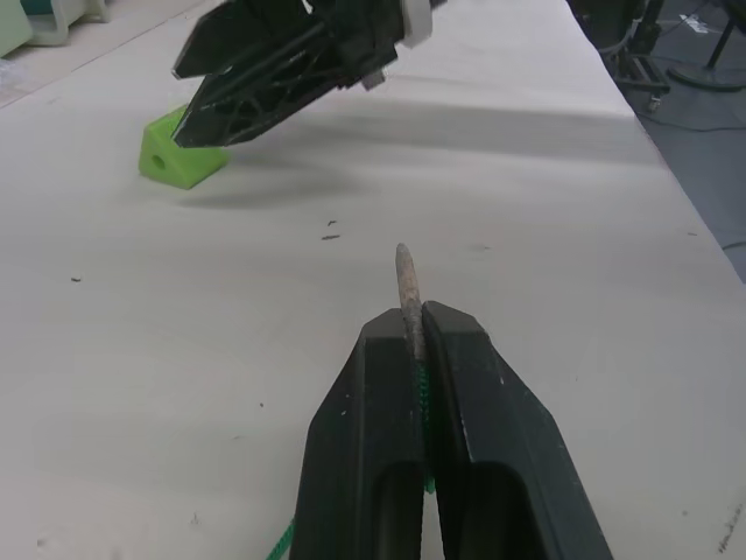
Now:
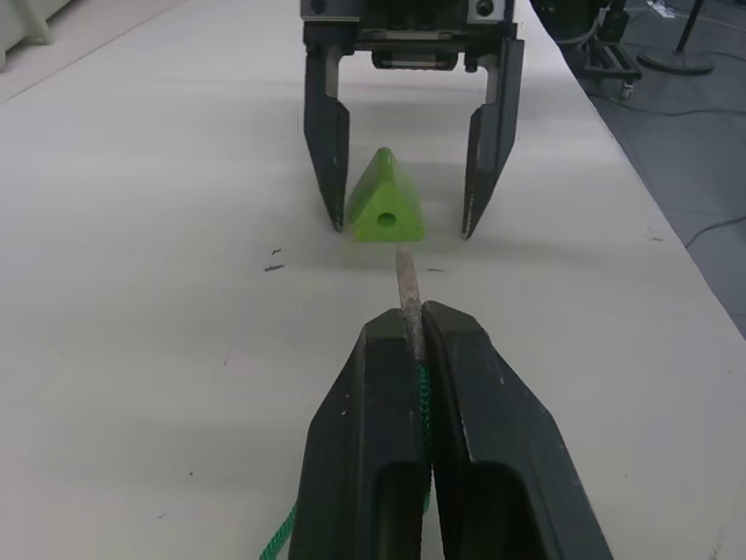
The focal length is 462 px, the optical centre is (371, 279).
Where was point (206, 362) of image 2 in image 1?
[274, 314]
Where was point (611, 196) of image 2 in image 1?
[646, 195]
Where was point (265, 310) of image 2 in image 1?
[324, 274]
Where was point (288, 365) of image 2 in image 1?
[348, 322]
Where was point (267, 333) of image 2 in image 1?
[328, 293]
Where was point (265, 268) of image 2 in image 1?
[322, 237]
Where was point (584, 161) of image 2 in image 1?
[621, 161]
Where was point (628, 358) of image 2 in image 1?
[660, 338]
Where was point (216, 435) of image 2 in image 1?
[286, 376]
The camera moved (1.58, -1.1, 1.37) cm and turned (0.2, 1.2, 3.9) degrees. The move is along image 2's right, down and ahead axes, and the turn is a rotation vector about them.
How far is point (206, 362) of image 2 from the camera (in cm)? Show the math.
Same point in image 1: (274, 314)
Lens distortion: small
Without the rotation = (274, 314) rotated by (-0.2, -1.2, -3.9) degrees = (267, 323)
Disparity in x = 267 - 206 = 61 px
Pixels from centre = 267 - 371 = -104 px
Depth = (focal length * move right - pixels from centre * move ahead) / disparity = (462 * 1.58 - (-104) * 1.37) / 61 = (729.96 - (-142.48)) / 61 = 872.44 / 61 = 14.3 cm
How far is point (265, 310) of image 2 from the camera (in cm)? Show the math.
Same point in image 1: (324, 274)
Lens distortion: small
Without the rotation = (324, 274) rotated by (-0.2, -1.2, -3.9) degrees = (314, 279)
Disparity in x = 314 - 265 = 49 px
Pixels from centre = 314 - 371 = -57 px
Depth = (focal length * move right - pixels from centre * move ahead) / disparity = (462 * 1.58 - (-57) * 1.37) / 49 = (729.96 - (-78.09)) / 49 = 808.05 / 49 = 16.5 cm
